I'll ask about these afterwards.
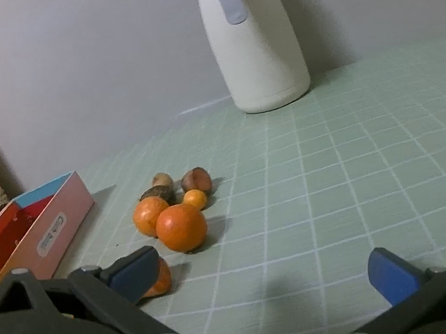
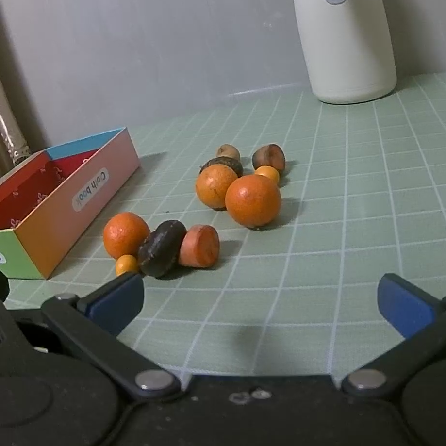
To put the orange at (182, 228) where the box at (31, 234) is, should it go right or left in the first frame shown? Left
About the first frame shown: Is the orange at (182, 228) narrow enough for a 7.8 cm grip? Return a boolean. True
